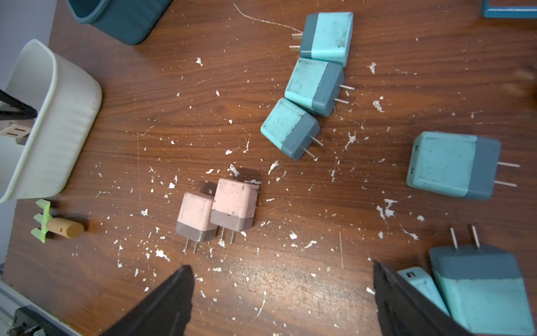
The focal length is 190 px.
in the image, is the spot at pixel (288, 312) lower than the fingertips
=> Yes.
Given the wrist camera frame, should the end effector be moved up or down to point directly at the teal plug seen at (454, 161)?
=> Move the hand up.
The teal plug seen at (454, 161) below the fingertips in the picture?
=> No.
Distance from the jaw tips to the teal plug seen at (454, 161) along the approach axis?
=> The teal plug seen at (454, 161) is 62 millimeters ahead.
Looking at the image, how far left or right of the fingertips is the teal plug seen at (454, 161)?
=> Estimate: 128 millimeters to the right.
